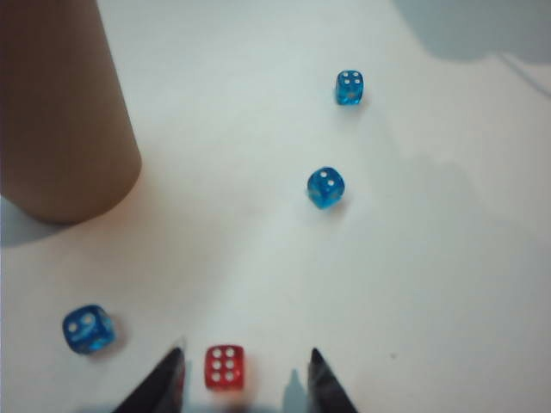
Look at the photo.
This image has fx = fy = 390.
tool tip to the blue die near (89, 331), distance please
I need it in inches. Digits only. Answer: 2.3
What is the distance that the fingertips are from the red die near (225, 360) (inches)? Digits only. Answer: 1.1
